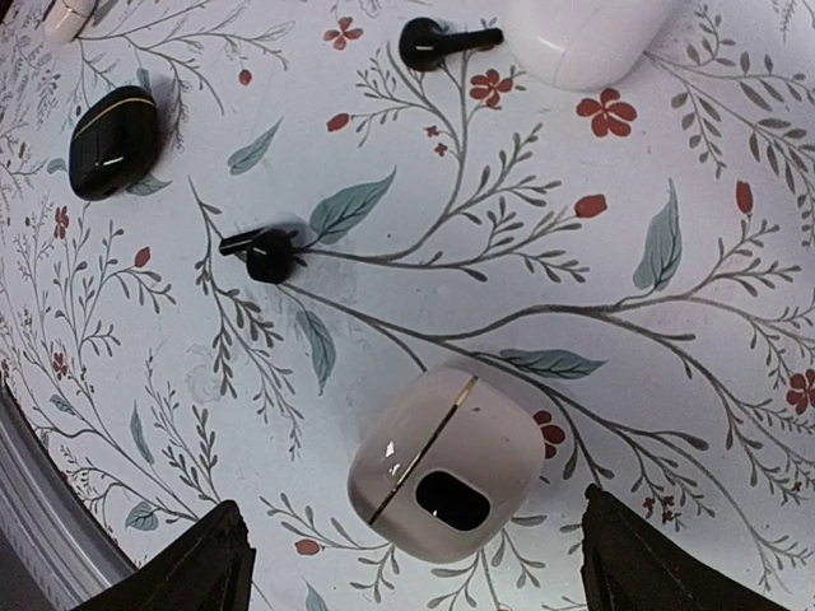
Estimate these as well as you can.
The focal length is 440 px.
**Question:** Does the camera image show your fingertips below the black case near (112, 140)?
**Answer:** Yes.

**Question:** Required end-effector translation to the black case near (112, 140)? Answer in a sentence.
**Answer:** The black case near (112, 140) is 4.7 inches left, 3.4 inches up and 3.6 inches forward.

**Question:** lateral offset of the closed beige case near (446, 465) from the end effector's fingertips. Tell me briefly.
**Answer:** Maybe 0.3 inches right.

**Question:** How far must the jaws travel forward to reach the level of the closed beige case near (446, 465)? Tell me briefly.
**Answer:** About 0.4 inches along the axis.

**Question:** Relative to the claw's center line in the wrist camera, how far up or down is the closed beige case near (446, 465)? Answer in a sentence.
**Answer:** It's 0.4 inches up.

